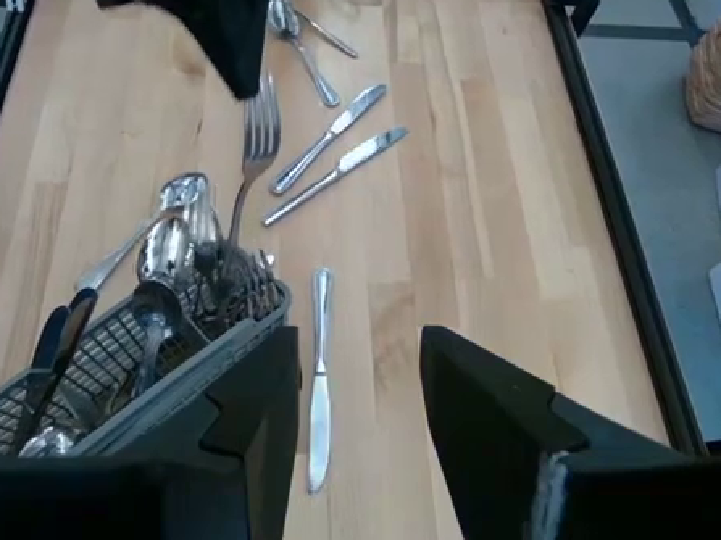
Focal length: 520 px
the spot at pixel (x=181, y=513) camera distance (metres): 0.036
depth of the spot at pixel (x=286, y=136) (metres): 0.623
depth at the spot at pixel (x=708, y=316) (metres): 1.637
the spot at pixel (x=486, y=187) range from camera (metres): 0.638
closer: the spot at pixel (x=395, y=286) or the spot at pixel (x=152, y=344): spot at pixel (x=152, y=344)
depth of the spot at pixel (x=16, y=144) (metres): 0.561
